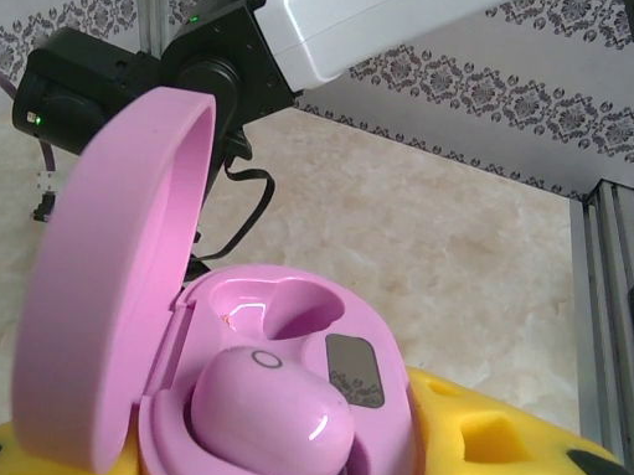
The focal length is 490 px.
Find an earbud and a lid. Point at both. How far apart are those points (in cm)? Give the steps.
Earbud: pixel (266, 414), depth ≈ 5.8 cm
Lid: pixel (114, 253), depth ≈ 5.0 cm
Offset in the image plane ≈ 2.5 cm
Depth offset = 5.8 - 5.0 = 0.8 cm
Distance = √(offset in the image plane² + depth offset²) = √(2.5² + 0.8²) = 2.6 cm
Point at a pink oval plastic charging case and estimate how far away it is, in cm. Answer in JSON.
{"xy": [111, 356], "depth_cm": 4.9}
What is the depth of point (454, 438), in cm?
6.3
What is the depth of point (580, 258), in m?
0.56
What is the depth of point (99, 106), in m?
0.29
